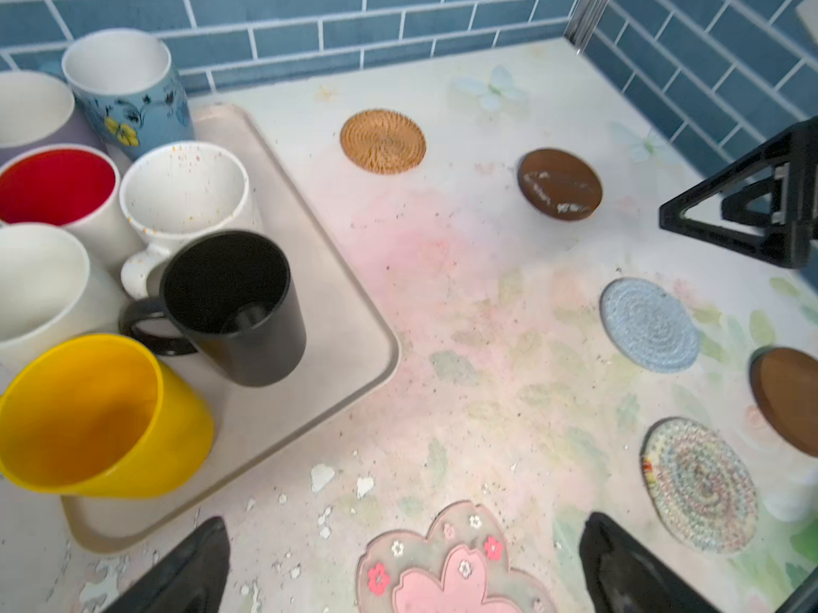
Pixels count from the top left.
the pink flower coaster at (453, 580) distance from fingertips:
9 inches.
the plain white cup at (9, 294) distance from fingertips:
13 inches.
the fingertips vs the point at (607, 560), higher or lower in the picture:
Higher.
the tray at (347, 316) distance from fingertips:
10 inches.
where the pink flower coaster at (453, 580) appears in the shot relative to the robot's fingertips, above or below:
Below.
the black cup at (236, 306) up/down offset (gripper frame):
2 inches down.
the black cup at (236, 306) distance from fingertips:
11 inches.
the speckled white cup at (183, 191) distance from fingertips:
13 inches.
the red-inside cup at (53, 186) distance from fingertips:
15 inches.
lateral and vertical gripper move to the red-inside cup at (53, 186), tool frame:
11 inches left; 2 inches up.
